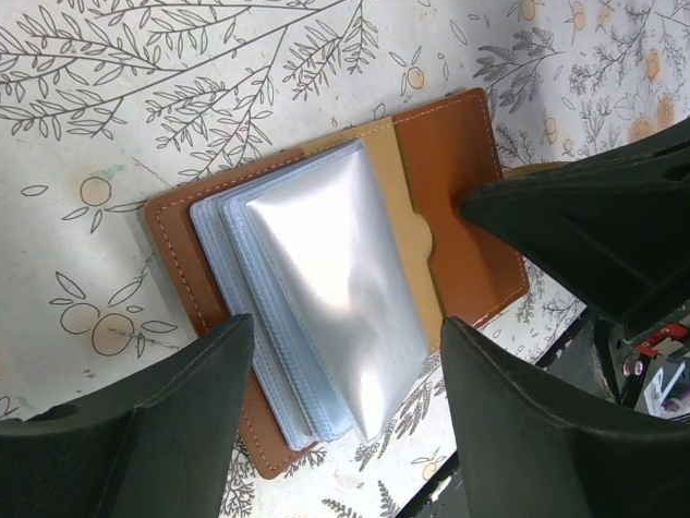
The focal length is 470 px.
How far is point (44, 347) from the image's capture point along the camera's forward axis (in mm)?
130

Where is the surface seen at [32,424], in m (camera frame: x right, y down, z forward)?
(-0.044, 0.024, 0.067)

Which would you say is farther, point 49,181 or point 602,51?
point 602,51

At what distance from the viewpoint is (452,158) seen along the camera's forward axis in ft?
0.676

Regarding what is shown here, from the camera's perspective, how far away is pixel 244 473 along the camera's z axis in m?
0.166

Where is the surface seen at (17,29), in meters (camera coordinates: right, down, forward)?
(-0.084, -0.059, 0.122)

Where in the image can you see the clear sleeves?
(331, 272)

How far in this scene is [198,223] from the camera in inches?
5.64

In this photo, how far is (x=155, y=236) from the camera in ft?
0.462

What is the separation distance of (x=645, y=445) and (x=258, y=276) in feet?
0.383

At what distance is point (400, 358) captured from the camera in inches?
7.00

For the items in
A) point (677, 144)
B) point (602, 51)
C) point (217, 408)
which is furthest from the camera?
point (602, 51)

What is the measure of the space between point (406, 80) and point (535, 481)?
0.535 feet

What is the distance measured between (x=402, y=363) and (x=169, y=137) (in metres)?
0.113

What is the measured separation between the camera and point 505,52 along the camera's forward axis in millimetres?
227

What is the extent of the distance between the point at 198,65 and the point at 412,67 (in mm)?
90

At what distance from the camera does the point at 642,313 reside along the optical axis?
17.8 cm

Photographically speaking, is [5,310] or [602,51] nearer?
[5,310]
